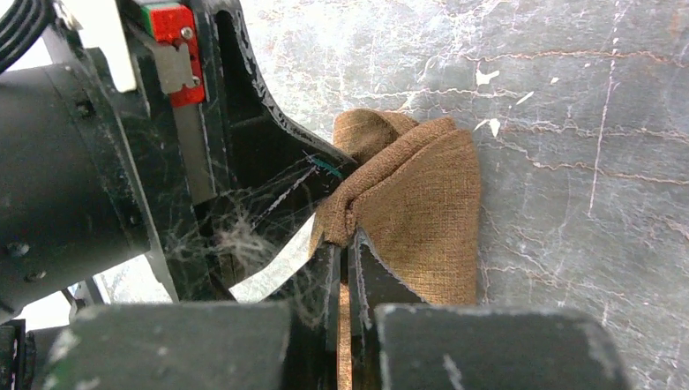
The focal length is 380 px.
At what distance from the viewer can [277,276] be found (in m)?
0.260

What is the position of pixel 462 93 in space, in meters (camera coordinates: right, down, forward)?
(0.058, -0.050, 0.187)

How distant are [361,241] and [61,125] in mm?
85

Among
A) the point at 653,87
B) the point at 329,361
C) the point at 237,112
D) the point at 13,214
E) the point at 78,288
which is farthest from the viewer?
the point at 78,288

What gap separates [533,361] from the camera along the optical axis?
0.031 meters

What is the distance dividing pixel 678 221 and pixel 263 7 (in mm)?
298

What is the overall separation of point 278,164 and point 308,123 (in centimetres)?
11.8

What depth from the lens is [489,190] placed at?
173 mm

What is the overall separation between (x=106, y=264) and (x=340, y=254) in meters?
0.063

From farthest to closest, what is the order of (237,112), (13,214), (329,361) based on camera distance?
(237,112) > (13,214) > (329,361)

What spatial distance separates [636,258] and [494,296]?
2.16 inches

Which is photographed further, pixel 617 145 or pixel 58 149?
pixel 617 145

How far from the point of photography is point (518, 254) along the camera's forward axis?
0.533ft

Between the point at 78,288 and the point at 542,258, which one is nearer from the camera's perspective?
the point at 542,258

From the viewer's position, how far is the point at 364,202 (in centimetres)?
13.2

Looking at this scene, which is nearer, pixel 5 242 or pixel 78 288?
pixel 5 242

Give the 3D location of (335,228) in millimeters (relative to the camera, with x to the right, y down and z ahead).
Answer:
(-3, 11, 125)

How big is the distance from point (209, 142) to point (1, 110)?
43mm

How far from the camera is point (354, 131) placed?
193mm

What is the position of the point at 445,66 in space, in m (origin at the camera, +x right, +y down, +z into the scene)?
(0.052, -0.066, 0.194)

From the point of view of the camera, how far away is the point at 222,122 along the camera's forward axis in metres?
0.096

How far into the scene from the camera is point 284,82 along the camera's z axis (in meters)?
0.277

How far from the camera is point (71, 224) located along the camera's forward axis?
0.087 metres
